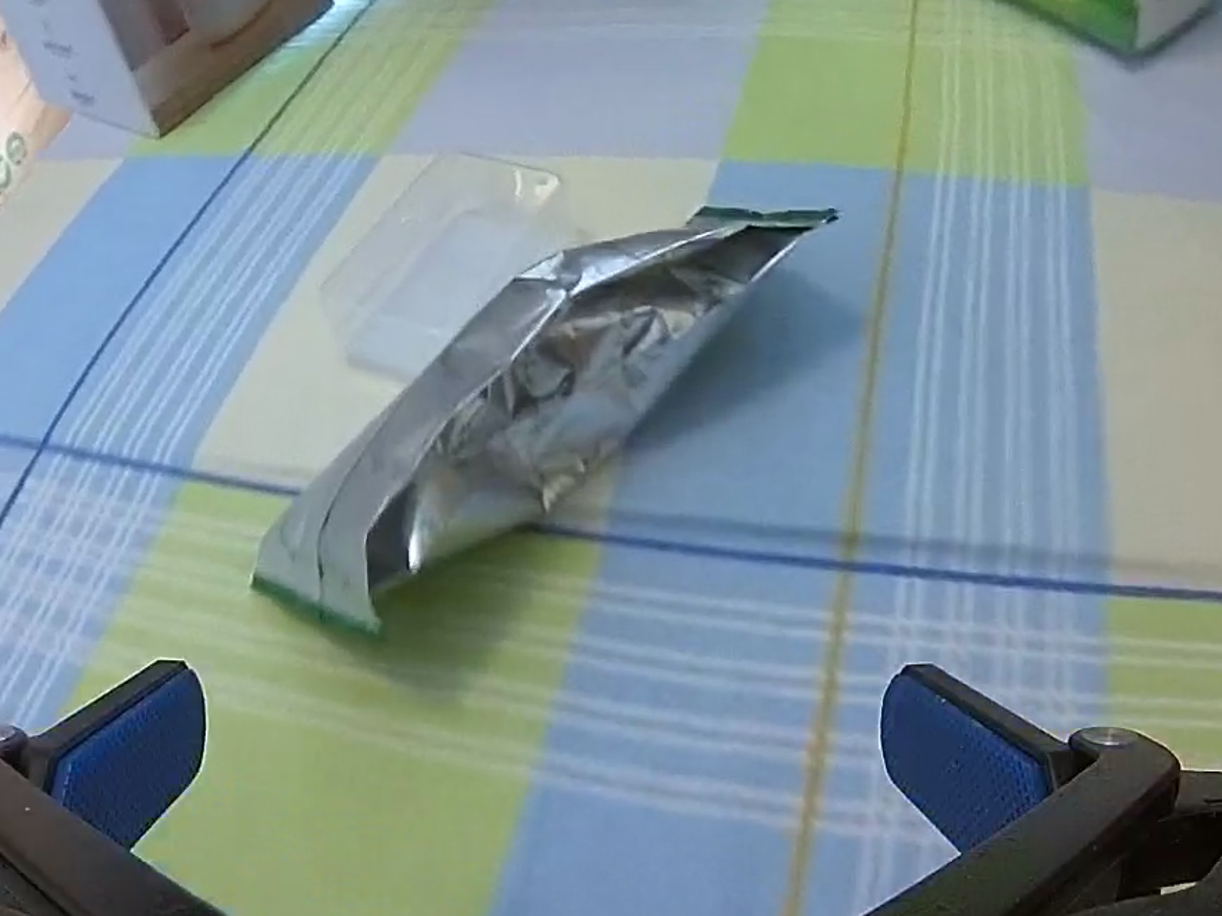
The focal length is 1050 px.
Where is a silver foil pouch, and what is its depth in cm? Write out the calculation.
Location: (565, 360)
Edges: (316, 615), (716, 209)
Span in pixels = √((716 − 316)² + (615 − 209)²) = 570 px
True span ≈ 16.3 cm
Depth = focal length × true span ÷ span in pixels = 1050 × 16.3 ÷ 570 = 30.0 cm
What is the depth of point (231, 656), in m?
0.293
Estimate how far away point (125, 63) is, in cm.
45.2
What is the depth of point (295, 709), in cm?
27.9
